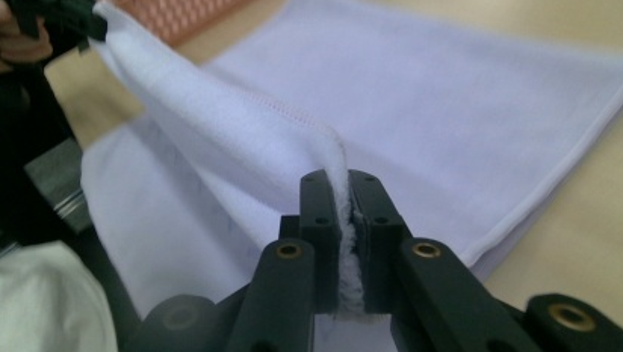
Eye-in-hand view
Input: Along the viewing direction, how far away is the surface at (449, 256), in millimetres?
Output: The depth is 67 mm.
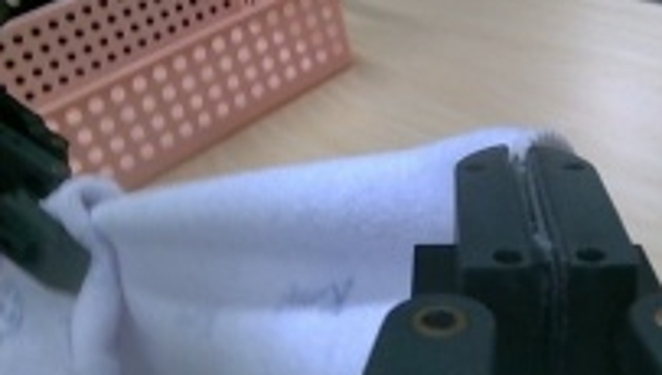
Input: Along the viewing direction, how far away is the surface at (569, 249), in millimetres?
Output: The depth is 78 mm.
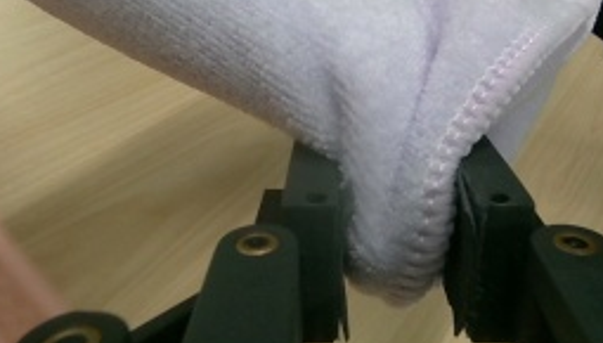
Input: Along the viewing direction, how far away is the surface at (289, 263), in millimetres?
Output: The depth is 68 mm.
